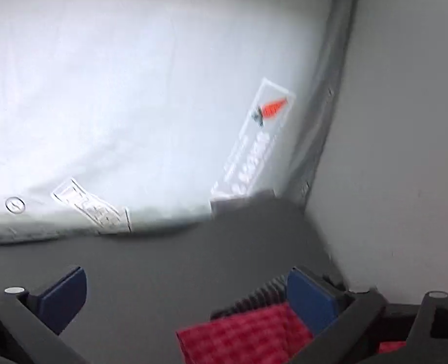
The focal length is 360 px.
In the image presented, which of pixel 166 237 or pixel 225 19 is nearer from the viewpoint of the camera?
pixel 225 19

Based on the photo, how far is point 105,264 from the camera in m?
0.496

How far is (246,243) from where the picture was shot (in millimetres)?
578

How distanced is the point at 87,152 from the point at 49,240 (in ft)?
0.510

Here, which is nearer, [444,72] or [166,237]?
[444,72]

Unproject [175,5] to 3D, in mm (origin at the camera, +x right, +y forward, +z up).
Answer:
(-58, 426, 228)

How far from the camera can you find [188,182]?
0.595 m

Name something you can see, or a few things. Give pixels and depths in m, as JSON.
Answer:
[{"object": "red cloth", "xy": [236, 335], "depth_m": 0.320}]

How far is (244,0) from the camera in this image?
46.2 cm

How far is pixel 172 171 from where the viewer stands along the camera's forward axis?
570 mm

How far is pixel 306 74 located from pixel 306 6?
112 millimetres

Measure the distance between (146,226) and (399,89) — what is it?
17.42 inches

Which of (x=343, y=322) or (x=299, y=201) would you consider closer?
(x=343, y=322)

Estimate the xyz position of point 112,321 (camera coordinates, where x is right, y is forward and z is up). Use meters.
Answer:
(-0.134, 0.406, -0.172)

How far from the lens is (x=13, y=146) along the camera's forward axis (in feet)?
1.401

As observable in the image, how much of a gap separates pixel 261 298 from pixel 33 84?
37.6cm

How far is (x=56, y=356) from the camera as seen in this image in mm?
63

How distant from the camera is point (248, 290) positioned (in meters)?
0.502
